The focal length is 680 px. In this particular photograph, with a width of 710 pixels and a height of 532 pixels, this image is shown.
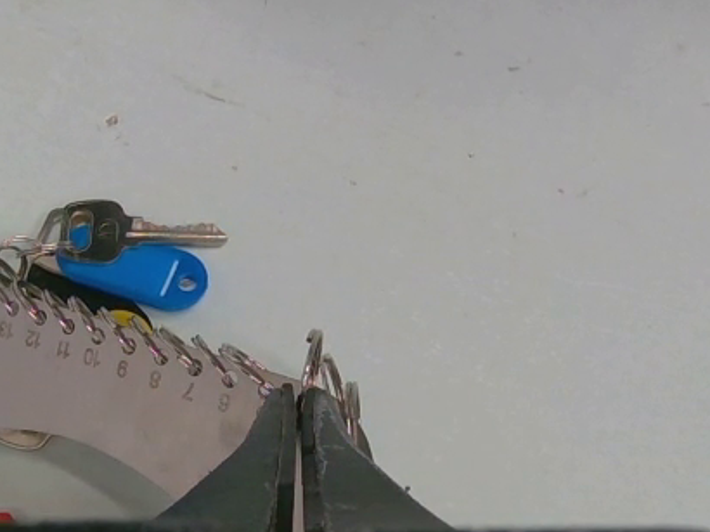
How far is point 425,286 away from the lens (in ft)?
0.737

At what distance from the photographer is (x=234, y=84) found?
24.5 centimetres

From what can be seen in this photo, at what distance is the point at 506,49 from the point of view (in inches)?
10.22

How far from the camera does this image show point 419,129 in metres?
0.245

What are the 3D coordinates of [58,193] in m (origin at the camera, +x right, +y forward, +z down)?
(-0.101, 0.225, -0.025)

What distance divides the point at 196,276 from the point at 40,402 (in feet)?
0.196

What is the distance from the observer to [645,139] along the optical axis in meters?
0.252

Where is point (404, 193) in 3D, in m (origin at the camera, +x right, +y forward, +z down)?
(0.016, 0.236, -0.024)

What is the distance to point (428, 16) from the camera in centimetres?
26.2

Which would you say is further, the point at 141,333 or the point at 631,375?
the point at 631,375

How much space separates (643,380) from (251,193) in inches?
5.59

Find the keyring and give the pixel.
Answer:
[78, 380]

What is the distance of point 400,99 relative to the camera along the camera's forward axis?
0.248m

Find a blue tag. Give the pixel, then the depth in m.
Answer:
(137, 274), 0.204 m

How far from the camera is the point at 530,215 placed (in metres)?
0.237

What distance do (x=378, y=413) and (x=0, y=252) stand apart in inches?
5.27

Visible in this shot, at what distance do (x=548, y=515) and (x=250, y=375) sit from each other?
0.103 m

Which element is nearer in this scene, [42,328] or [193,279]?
[42,328]

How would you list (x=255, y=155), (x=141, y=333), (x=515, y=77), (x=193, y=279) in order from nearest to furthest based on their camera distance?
(x=141, y=333) → (x=193, y=279) → (x=255, y=155) → (x=515, y=77)
